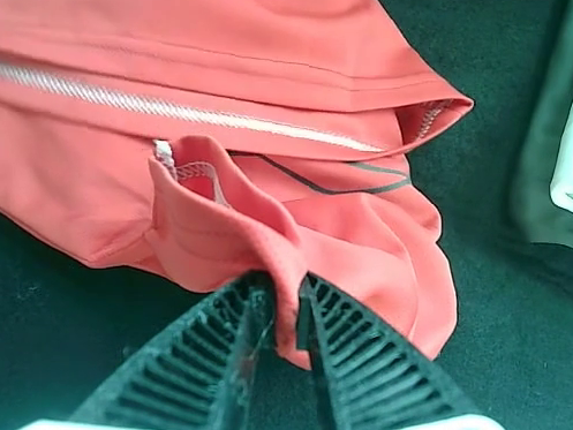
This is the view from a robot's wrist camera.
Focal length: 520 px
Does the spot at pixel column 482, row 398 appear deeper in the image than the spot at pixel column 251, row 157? Yes.
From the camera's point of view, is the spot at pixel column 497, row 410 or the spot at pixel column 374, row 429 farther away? The spot at pixel column 497, row 410.
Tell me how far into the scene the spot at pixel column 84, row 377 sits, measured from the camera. ~23.3 cm.
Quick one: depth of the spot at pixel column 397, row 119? ~24.3 cm.
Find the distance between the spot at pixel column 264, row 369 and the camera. ~24.4 cm.
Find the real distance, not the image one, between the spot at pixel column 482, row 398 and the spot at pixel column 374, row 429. ~20.3 cm.
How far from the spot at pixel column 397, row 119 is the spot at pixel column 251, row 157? ~7.3 cm.
